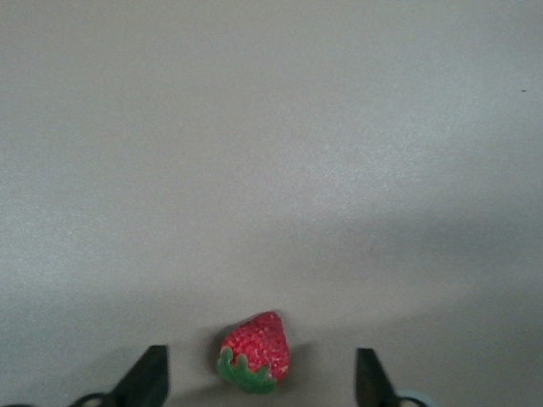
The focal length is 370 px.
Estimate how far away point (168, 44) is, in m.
0.181
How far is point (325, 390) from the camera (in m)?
0.188
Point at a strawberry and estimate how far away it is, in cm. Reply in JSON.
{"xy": [254, 358], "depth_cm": 16.1}
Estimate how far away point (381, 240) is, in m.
0.195
